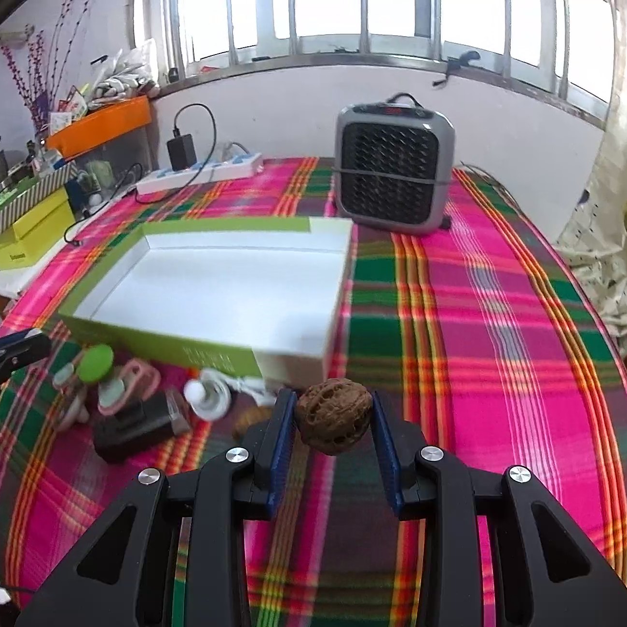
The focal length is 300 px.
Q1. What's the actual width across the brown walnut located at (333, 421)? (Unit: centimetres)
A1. approx. 2.9 cm

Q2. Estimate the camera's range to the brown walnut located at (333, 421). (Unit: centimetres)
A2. approx. 9.8 cm

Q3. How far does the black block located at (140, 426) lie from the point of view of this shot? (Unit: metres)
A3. approx. 0.135 m

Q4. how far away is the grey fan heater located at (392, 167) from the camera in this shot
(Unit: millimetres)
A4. approx. 242 mm

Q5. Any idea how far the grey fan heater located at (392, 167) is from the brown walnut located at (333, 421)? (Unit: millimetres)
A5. approx. 235 mm

